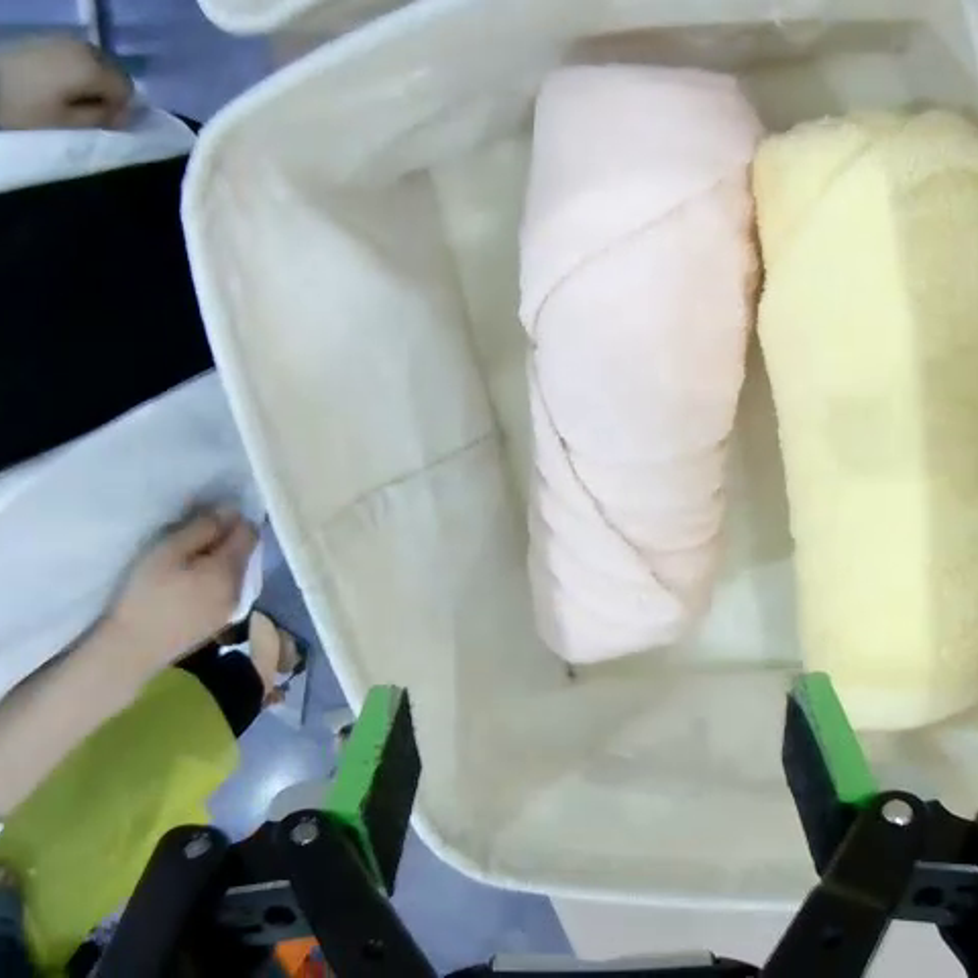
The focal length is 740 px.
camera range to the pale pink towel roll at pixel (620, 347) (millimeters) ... 228
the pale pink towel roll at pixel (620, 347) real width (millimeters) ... 70
